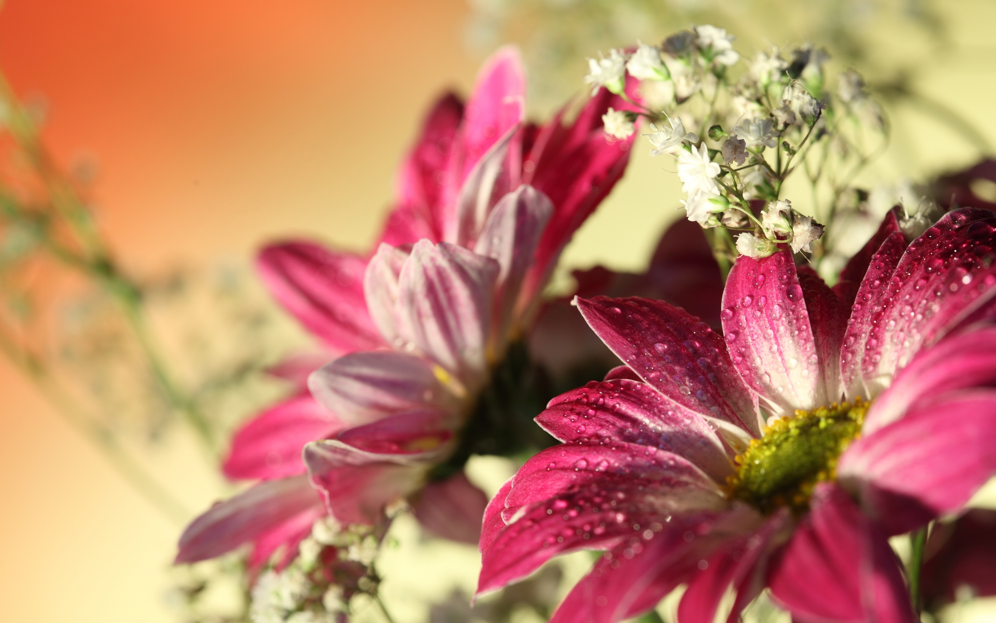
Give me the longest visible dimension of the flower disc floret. about 17 mm
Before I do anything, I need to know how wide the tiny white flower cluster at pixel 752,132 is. about 28 mm
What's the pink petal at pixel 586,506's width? about 11 mm
